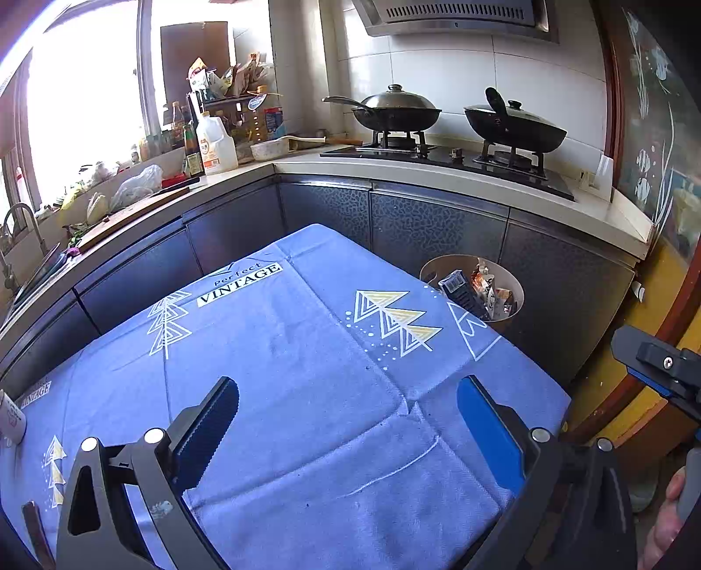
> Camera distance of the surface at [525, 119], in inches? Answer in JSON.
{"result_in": 17}
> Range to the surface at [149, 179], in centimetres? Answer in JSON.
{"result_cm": 78}
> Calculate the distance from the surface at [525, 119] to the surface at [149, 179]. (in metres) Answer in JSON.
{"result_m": 1.27}
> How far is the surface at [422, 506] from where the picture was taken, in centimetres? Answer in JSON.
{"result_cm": 19}
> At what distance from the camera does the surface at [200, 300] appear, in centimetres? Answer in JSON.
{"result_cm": 44}
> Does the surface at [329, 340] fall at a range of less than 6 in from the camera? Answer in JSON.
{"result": false}
